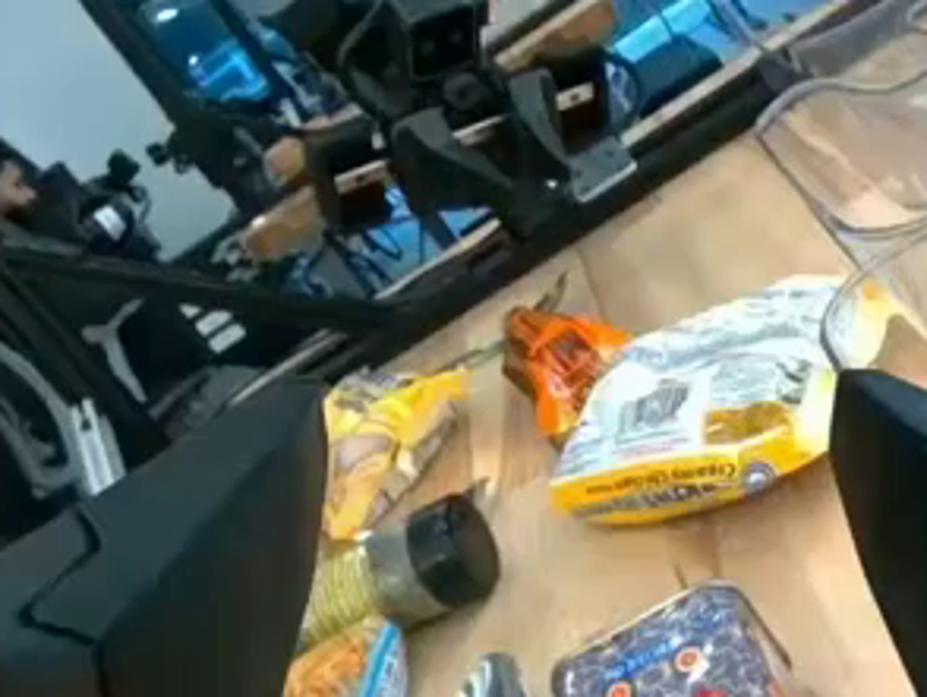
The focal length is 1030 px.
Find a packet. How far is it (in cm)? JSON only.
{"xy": [704, 424], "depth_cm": 38.8}
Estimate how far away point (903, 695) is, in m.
0.28
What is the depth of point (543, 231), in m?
0.78
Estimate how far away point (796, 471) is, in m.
0.39
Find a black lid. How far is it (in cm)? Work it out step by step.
Location: (452, 544)
Edge pixels: (429, 505), (477, 601)
Span in the image = √((477 - 429)² + (601 - 505)²) = 107 px
Real span ≈ 4.5 cm
Depth = focal length × real span / span in the image = 1030 × 4.5 / 107 = 43.3 cm
